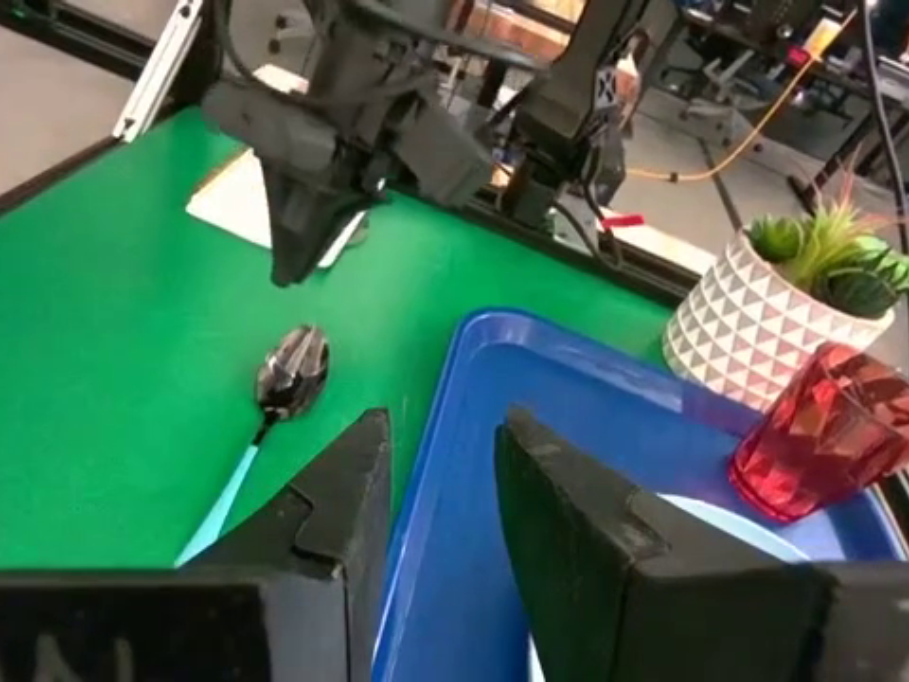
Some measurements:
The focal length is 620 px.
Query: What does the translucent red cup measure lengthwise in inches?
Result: 5.1 inches
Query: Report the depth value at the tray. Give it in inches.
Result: 19.1 inches
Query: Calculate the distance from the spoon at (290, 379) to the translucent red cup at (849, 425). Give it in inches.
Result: 14.0 inches
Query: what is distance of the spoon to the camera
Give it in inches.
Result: 14.7 inches
